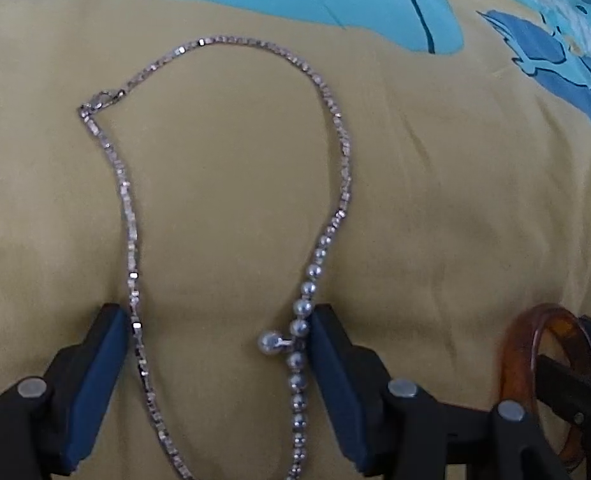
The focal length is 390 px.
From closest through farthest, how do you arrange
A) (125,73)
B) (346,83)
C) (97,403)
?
(97,403) < (125,73) < (346,83)

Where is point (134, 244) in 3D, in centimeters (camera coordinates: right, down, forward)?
(-4.3, 0.2, 10.0)

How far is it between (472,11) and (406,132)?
0.646 ft

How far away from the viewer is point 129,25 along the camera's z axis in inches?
5.29

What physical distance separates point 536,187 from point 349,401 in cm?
14.7

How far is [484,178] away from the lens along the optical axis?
152mm

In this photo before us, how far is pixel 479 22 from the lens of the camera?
0.789 ft

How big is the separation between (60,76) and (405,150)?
13.3 centimetres

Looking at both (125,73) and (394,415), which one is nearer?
(394,415)

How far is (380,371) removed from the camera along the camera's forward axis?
0.087 meters

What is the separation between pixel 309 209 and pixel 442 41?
16.1cm

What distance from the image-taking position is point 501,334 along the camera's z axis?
0.404ft

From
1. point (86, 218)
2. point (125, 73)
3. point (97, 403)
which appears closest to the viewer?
point (97, 403)

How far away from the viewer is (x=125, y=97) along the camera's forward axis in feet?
0.388

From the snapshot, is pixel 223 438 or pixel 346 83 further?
pixel 346 83

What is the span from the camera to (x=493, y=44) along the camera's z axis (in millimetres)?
227

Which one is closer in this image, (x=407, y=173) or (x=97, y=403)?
(x=97, y=403)

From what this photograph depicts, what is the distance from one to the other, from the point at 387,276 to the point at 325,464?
2.26 inches

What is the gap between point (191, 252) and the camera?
4.09 inches

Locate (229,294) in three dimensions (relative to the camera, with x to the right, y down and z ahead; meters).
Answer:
(-0.017, 0.015, 0.102)

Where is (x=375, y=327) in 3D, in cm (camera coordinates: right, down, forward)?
(2.4, 2.5, 11.1)

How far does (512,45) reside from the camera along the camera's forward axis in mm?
241
